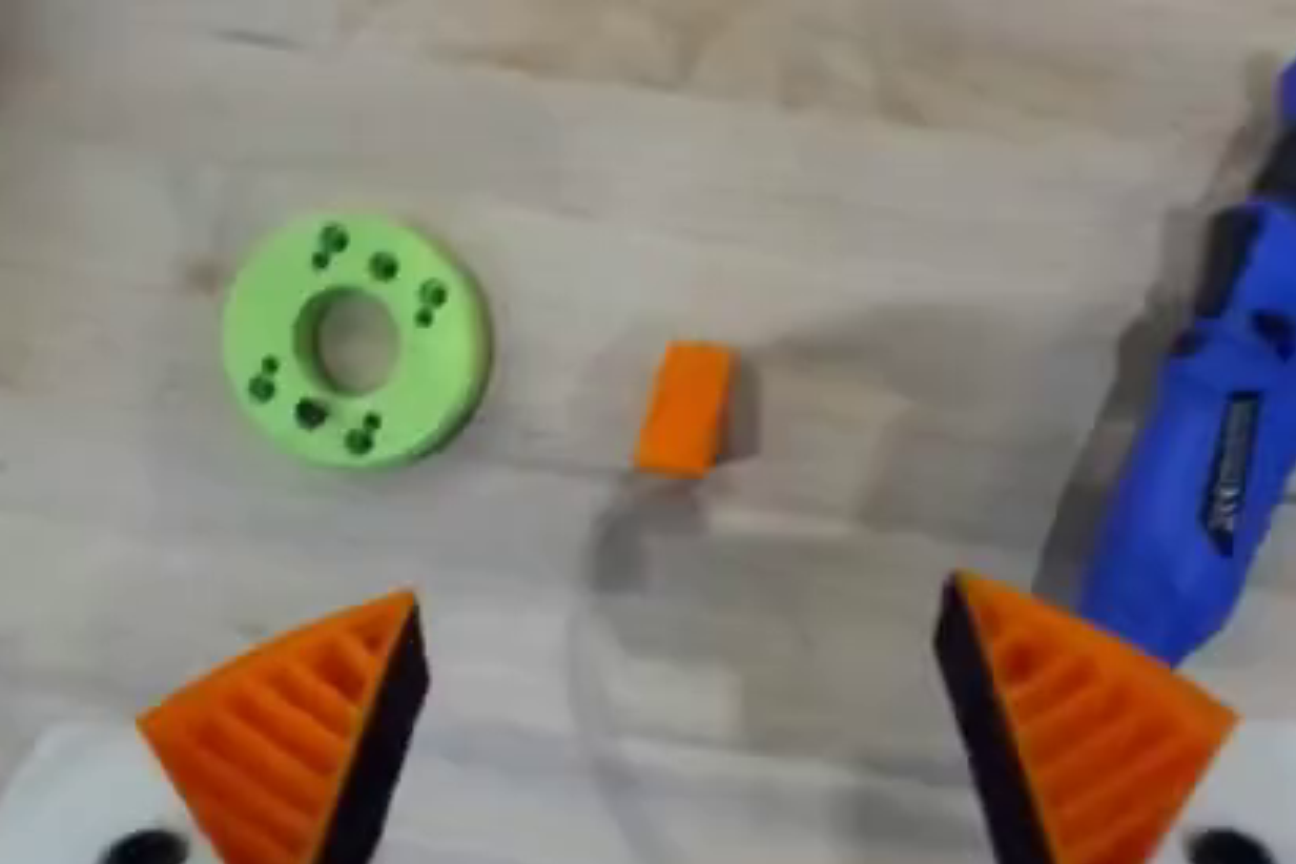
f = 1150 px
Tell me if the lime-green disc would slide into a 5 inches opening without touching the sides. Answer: Yes
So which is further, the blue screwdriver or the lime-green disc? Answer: The lime-green disc
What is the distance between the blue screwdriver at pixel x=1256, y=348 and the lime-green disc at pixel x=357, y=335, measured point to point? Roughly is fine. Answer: 12 inches
